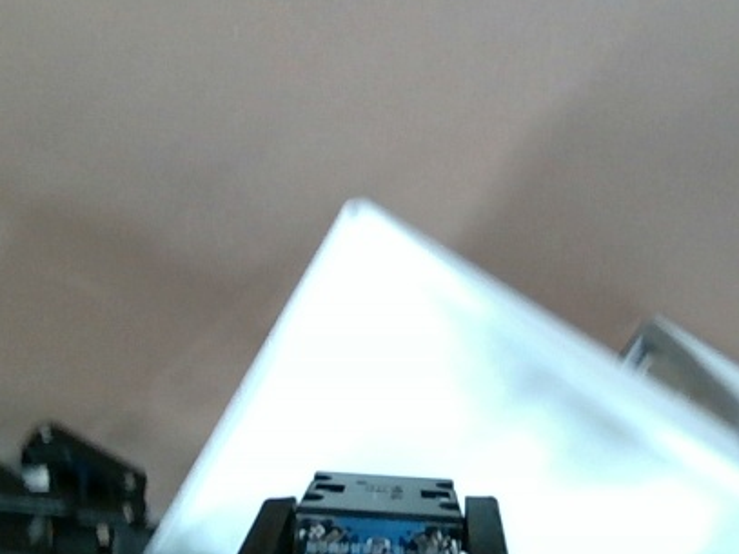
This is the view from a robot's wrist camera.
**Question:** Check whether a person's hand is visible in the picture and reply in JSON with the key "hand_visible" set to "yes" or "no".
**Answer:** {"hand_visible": "no"}

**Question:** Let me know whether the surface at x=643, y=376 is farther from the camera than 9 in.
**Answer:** yes

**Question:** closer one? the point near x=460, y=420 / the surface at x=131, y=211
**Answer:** point near x=460, y=420

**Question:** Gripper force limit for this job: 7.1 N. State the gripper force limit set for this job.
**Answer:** 7.1 N

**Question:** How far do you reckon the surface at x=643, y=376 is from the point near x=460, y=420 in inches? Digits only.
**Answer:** 4.3

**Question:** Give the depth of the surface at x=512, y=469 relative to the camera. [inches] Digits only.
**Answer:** 13.9

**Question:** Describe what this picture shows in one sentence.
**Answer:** A blurry close view shows the corner of a bright, flat panel against a plain brownish background, with a dark gripper part at the bottom edge and other dark and grey hardware at the sides.

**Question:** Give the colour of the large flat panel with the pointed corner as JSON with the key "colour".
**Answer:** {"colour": "white"}

